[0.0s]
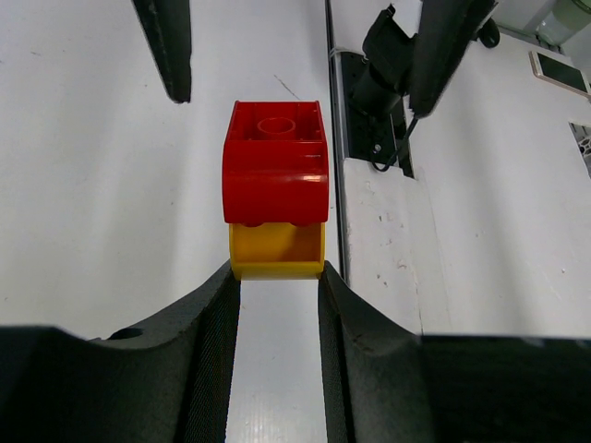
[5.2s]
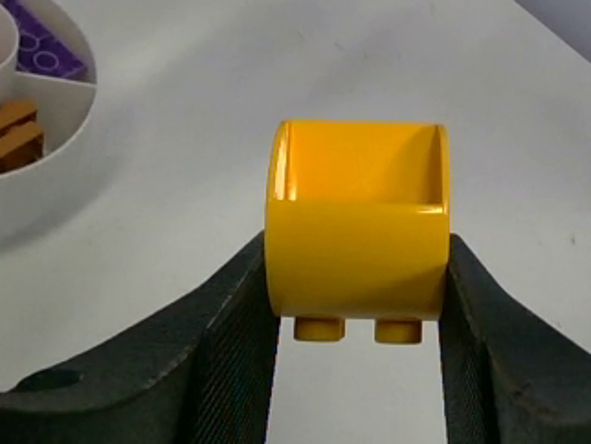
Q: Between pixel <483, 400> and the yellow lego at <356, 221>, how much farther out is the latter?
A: 0.051 m
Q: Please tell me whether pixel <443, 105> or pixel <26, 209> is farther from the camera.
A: pixel <443, 105>
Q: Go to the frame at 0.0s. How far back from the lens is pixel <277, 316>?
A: 0.381 m
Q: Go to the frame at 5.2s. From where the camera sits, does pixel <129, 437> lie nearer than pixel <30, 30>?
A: yes
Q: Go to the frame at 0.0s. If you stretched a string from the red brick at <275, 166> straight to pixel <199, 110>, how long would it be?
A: 0.385 m
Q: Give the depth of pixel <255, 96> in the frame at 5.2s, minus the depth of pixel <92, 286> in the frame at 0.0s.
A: 0.244 m
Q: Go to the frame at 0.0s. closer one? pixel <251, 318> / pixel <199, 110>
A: pixel <251, 318>
